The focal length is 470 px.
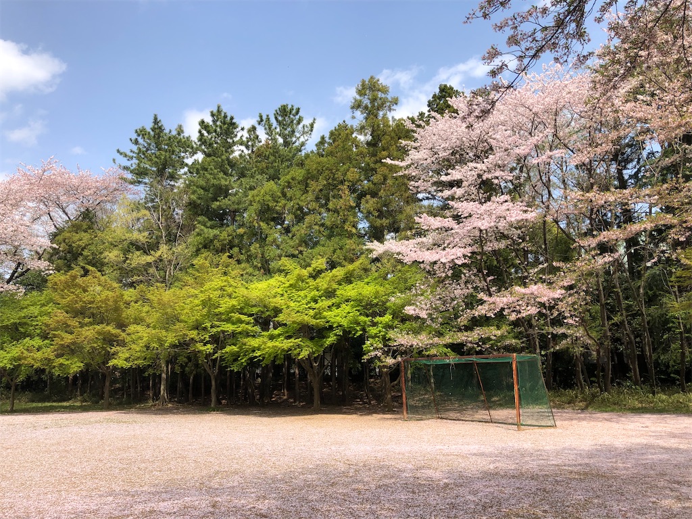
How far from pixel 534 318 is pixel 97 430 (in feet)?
42.6

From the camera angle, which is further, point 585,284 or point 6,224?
point 6,224

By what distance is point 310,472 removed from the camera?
19.8 ft

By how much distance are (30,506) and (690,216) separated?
10.2 m

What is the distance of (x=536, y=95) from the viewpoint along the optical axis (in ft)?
46.7

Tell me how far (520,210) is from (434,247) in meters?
2.83

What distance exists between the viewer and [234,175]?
2850 centimetres

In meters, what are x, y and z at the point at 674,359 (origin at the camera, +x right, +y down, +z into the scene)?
(11.92, 3.64, 16.88)

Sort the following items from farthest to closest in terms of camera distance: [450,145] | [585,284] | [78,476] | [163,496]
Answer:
[450,145]
[585,284]
[78,476]
[163,496]

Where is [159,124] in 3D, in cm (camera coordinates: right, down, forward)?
(-1242, -900, 3092)

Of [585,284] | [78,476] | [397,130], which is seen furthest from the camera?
[397,130]

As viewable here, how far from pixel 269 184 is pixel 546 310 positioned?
45.8ft

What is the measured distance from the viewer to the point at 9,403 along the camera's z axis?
923 inches

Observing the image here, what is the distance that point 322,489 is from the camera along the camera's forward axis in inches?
199

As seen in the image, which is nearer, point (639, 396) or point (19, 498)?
point (19, 498)

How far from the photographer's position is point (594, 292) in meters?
17.5

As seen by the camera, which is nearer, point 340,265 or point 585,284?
point 585,284

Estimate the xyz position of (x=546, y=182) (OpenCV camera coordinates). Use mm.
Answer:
(6769, -2614, 15719)

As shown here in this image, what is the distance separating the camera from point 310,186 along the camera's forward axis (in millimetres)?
20750

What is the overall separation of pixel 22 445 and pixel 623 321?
1686 centimetres

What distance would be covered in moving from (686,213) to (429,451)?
271 inches

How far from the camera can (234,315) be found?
51.9ft

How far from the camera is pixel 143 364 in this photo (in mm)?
19328
